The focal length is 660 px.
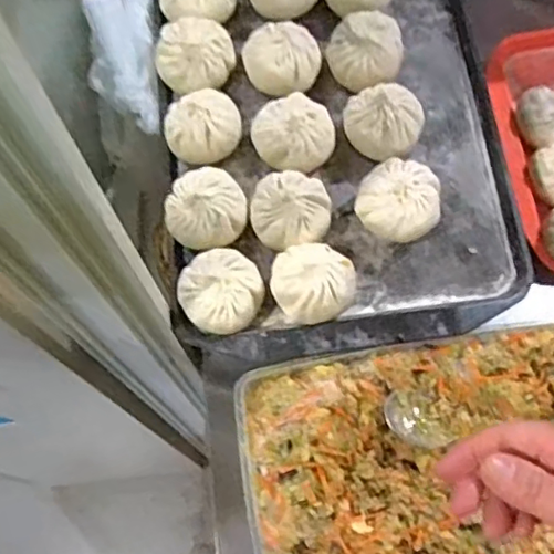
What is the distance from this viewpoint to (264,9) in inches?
25.03

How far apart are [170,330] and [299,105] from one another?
0.22m

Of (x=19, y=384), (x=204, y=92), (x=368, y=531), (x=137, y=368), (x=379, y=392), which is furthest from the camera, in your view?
(x=19, y=384)

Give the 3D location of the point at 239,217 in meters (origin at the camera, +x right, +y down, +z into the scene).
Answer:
(-0.031, -0.049, 0.553)

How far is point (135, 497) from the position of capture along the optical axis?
1440mm

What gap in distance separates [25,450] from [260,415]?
111.6cm

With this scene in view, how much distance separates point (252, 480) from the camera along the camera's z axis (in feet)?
1.59

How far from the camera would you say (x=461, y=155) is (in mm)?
590

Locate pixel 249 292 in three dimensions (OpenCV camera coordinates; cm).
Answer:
(-2.2, 1.3, 53.1)

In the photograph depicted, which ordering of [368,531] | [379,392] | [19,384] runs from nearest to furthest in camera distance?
[368,531] < [379,392] < [19,384]

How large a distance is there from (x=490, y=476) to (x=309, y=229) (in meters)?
0.27

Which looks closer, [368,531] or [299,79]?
[368,531]

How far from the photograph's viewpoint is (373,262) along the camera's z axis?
0.56m

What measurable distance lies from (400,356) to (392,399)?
0.04 m

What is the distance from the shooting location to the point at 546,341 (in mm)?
520

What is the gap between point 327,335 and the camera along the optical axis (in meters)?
0.52

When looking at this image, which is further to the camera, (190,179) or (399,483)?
(190,179)

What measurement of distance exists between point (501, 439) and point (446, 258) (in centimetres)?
24.0

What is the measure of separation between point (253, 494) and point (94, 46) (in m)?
0.43

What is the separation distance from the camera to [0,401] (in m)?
1.43

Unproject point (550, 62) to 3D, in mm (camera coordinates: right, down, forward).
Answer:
(315, -246, 770)

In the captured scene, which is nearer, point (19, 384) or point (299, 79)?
point (299, 79)

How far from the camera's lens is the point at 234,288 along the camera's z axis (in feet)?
1.72
